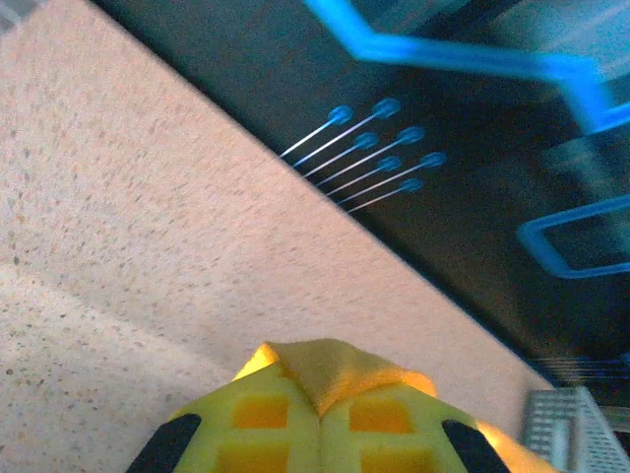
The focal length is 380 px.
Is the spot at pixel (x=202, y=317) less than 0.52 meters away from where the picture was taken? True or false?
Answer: true
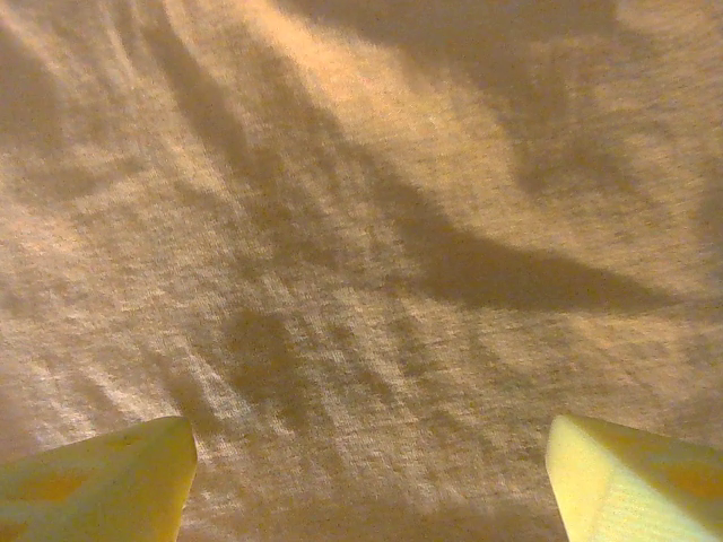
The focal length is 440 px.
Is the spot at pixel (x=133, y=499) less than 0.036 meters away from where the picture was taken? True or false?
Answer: false
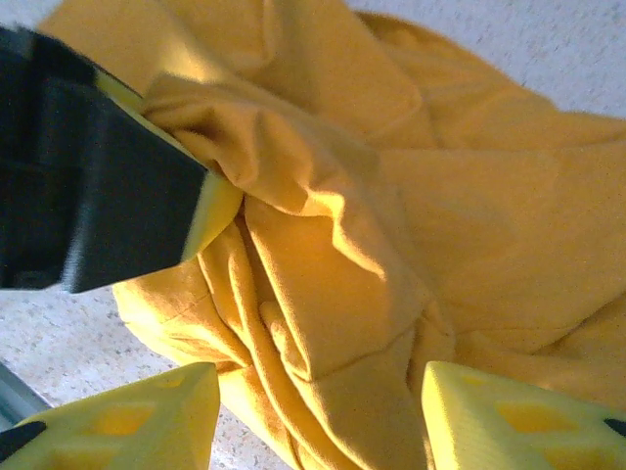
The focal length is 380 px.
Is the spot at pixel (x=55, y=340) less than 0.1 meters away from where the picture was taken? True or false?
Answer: false
